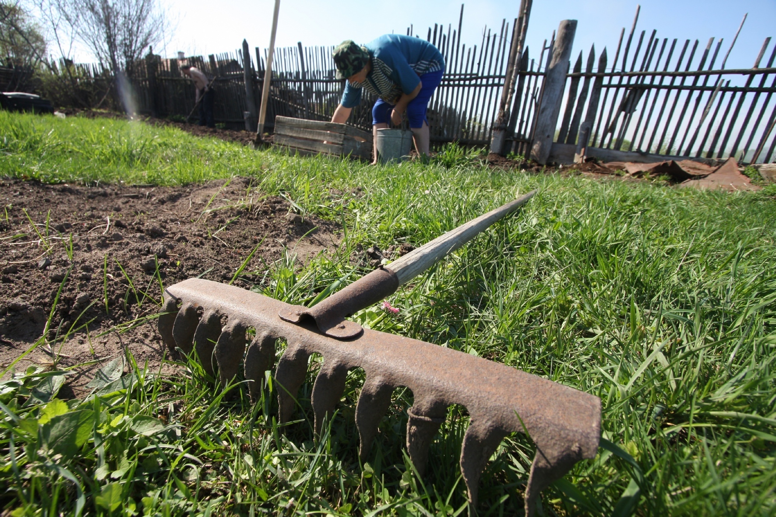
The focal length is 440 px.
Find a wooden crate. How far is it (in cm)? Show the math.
Position in the image: (320, 133)
Opposite edges: (275, 130), (371, 146)
Span in the image = sqrt((371 - 275)**2 + (146 - 130)**2) = 97 px
Physical span ~ 72.9 cm
Distance from the camera = focal length * physical span / span in the image = 440 * 72.9 / 97 = 330.7 cm
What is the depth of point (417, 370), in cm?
102.7
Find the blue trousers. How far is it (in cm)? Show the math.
Position in the image: (413, 105)
Opposite edges: (372, 124), (444, 72)
Span in the image = sqrt((444 - 372)**2 + (124 - 72)**2) = 89 px
Physical span ~ 68.2 cm
Distance from the camera = focal length * physical span / span in the image = 440 * 68.2 / 89 = 337.2 cm
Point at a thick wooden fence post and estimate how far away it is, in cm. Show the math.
Position in the image: (552, 92)
Opposite edges: (538, 162), (568, 19)
Span in the image = sqrt((568 - 538)**2 + (162 - 19)**2) = 146 px
Physical span ~ 130.9 cm
Distance from the camera = focal length * physical span / span in the image = 440 * 130.9 / 146 = 394.5 cm
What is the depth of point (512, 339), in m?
1.292
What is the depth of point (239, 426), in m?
1.152
